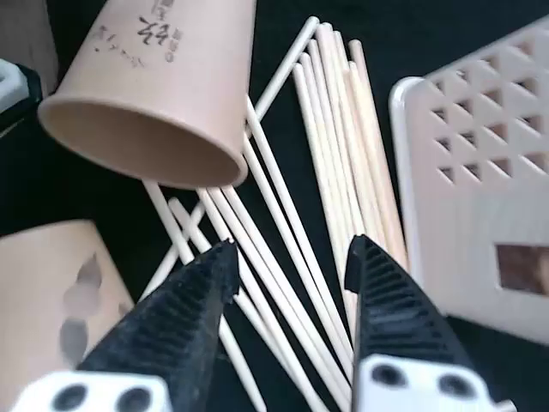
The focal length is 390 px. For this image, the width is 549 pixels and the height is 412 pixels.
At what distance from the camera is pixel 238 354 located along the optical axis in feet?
0.661

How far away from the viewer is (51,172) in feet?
0.596

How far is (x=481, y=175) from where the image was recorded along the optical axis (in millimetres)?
187

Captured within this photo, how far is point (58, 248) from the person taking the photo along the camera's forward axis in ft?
0.462

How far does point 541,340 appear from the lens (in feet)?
0.546

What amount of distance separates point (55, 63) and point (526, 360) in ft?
1.099

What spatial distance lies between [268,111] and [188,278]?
125mm

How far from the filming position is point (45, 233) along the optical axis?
14.0cm

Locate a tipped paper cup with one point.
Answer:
(162, 95)

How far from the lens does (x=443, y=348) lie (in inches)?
3.36

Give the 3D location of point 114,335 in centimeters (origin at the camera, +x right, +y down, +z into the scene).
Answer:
(-3.6, 3.2, 9.2)

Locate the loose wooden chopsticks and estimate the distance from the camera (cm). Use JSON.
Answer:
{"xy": [339, 136], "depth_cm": 22.0}

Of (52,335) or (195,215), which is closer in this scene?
(52,335)

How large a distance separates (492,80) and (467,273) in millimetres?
94

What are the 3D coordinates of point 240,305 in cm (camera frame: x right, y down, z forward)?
(-1.5, 5.5, 20.4)

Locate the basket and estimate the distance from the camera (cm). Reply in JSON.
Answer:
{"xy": [481, 155], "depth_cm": 18.6}

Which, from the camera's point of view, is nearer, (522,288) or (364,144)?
(522,288)

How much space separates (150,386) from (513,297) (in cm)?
16.6

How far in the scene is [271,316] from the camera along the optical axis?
207 mm
